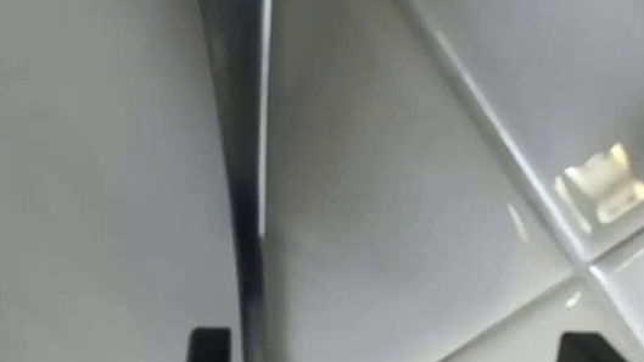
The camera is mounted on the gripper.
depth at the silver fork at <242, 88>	16.6 cm
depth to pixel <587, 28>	17.2 cm
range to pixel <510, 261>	18.5 cm
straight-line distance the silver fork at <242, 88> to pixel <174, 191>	2.4 cm
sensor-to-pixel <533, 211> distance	18.2 cm
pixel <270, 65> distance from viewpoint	16.7 cm
